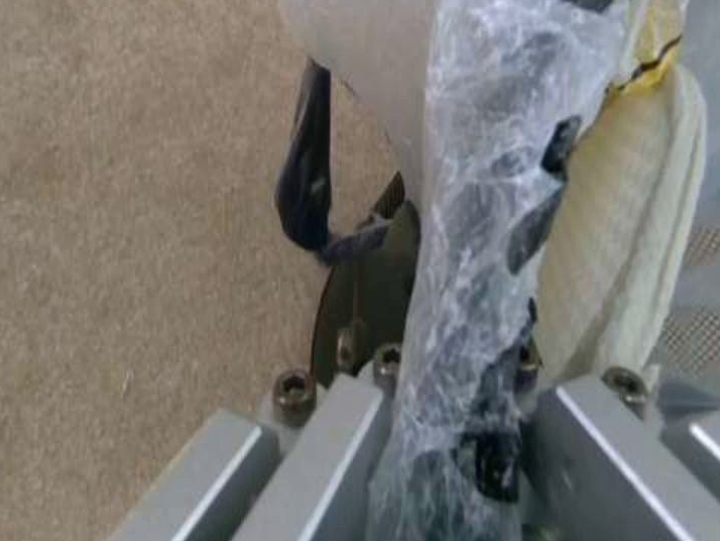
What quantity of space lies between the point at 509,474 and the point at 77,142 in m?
0.36

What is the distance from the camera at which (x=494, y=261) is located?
3.43 inches

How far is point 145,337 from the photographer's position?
322 millimetres

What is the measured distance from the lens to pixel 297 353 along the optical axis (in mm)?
350

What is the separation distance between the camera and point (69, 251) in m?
0.33

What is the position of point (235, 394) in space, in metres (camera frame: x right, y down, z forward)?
(-0.083, 0.062, 0.333)

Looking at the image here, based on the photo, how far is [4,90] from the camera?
35.5 centimetres

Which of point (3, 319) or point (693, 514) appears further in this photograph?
point (3, 319)

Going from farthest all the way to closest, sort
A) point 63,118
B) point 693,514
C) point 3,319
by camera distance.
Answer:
point 63,118
point 3,319
point 693,514

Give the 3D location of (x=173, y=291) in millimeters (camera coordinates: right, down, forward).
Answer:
(-125, 10, 336)

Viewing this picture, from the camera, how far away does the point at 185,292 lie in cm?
33.8

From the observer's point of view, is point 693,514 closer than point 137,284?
Yes

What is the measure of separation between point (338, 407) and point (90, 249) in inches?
11.82

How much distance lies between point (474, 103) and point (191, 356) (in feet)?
0.92

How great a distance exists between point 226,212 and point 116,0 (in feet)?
0.53

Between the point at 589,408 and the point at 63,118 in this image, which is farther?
the point at 63,118

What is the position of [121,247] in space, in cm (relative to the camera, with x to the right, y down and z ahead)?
(-16.1, -1.2, 33.5)

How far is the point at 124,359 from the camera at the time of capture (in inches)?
12.41

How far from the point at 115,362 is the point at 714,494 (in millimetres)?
318

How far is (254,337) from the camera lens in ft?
1.13

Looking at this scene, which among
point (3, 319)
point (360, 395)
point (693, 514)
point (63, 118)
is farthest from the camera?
point (63, 118)

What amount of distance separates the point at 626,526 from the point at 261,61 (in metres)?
0.38

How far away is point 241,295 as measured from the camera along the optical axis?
1.146 feet
